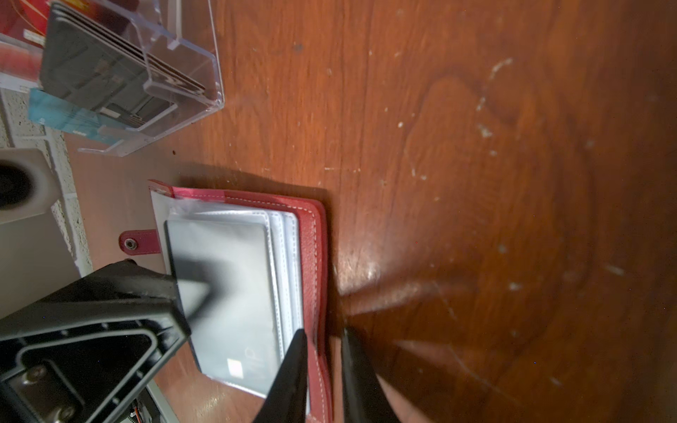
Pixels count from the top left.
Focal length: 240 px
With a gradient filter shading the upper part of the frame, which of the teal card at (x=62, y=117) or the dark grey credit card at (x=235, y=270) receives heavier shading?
the teal card
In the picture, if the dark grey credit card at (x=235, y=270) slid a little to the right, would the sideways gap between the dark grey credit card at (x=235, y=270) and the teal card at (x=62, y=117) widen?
yes
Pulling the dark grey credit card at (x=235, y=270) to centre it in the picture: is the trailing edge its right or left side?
left
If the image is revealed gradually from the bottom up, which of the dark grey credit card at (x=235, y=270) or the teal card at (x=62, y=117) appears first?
the dark grey credit card
